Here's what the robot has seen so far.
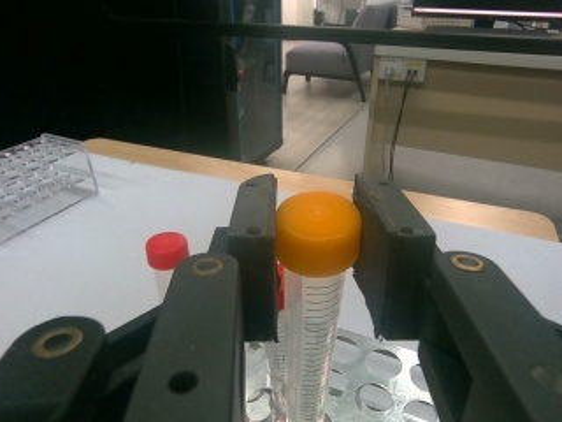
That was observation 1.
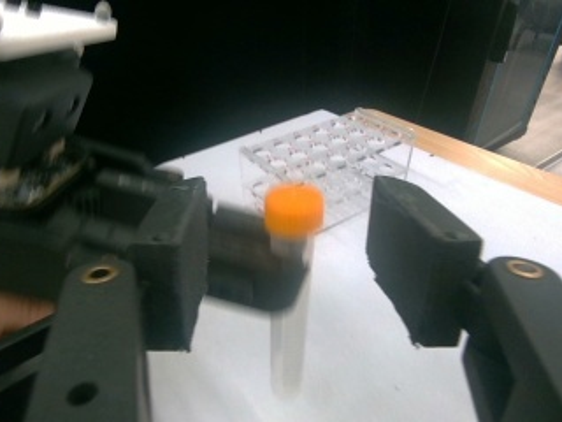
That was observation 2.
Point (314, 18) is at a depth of 1.2 m.
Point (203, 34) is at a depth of 1.0 m.
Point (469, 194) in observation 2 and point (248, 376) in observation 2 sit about 0.3 m from each other.
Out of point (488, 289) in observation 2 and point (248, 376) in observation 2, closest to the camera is point (488, 289) in observation 2.
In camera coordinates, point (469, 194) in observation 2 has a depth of 0.4 m.
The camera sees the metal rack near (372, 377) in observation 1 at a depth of 0.2 m.
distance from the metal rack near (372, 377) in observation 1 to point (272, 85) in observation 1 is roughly 2.0 m
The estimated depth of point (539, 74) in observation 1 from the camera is 1.2 m.
